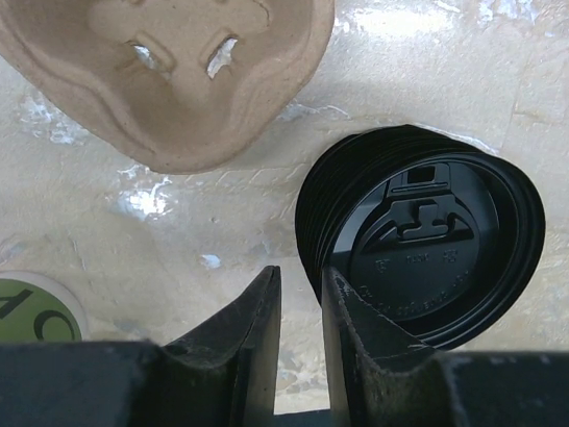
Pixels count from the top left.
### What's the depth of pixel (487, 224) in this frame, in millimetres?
165

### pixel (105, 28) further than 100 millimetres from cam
yes

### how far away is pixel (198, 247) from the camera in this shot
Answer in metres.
0.215

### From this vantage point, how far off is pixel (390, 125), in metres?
0.202

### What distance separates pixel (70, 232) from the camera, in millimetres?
208

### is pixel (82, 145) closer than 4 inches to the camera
no

